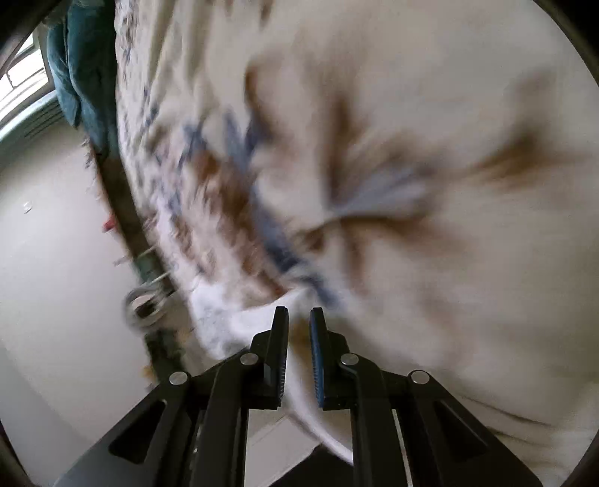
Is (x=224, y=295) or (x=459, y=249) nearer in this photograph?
(x=459, y=249)

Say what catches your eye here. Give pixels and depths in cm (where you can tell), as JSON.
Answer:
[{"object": "blanket", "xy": [374, 187], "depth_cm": 9.2}, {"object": "bright window", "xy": [23, 86]}]

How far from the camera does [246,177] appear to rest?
0.149m

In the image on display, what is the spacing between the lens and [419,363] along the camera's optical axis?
0.106 meters

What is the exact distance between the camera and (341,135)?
0.297 ft

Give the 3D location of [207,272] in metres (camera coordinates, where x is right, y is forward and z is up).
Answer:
(-0.127, 0.310, -0.027)

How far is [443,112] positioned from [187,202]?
271 millimetres

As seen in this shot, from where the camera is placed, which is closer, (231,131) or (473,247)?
(473,247)

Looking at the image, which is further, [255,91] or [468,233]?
[255,91]

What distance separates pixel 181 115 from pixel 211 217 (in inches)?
4.29

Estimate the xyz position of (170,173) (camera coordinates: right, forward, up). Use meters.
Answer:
(-0.169, 0.266, 0.105)

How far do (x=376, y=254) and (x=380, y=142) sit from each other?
0.050 meters

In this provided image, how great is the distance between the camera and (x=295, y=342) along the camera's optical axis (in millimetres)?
145

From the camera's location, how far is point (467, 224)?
0.226 ft

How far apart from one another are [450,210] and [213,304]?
32.6 centimetres

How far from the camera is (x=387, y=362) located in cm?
12.1

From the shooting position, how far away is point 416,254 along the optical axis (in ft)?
0.292

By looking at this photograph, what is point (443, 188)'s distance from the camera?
7.0 centimetres
